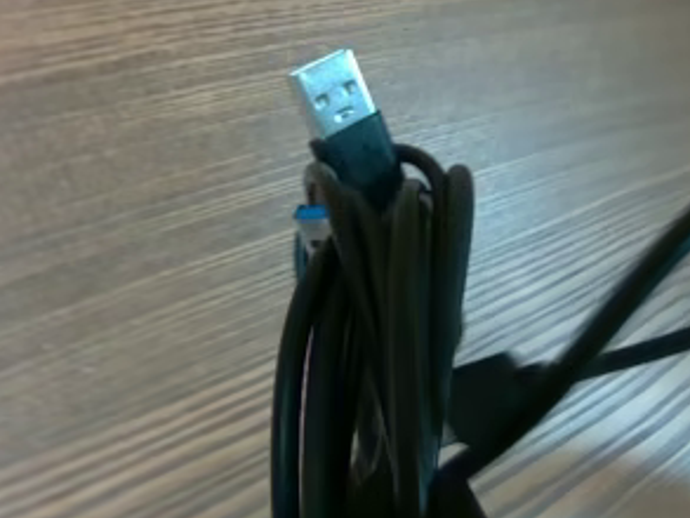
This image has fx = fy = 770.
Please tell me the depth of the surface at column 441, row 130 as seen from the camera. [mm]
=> 355 mm.
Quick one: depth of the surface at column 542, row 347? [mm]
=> 368 mm.
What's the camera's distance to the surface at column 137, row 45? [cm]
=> 29 cm.
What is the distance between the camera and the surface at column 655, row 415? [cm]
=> 40 cm.
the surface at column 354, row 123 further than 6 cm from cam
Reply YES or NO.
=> YES.
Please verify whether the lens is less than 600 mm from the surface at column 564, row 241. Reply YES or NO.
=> YES.
